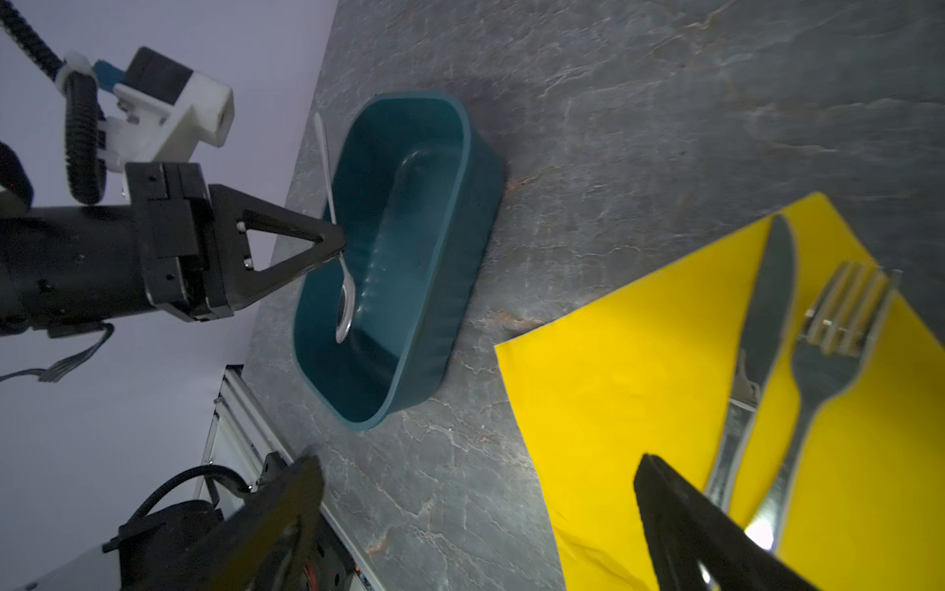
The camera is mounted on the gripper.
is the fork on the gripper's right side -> yep
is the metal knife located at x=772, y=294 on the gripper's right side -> yep
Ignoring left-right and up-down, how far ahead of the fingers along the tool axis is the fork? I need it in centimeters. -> 6.0
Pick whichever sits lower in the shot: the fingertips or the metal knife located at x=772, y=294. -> the fingertips
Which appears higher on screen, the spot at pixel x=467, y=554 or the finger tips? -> the finger tips
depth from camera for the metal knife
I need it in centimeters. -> 16.7
